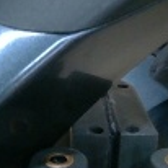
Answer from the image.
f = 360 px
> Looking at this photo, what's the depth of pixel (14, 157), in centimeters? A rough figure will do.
6 centimeters.
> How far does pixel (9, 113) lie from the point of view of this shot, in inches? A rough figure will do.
2 inches.
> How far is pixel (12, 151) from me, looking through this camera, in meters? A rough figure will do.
0.06 meters.
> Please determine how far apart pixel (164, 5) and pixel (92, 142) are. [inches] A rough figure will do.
1 inch.
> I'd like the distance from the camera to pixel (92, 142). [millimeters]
71 millimeters.
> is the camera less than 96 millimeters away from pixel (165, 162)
Yes.
